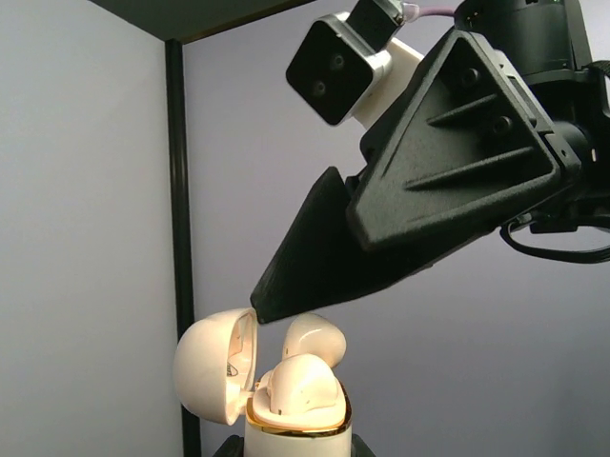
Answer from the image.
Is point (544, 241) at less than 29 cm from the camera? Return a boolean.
False

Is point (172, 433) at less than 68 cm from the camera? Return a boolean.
False

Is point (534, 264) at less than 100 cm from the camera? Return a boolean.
True

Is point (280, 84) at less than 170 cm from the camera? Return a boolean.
True

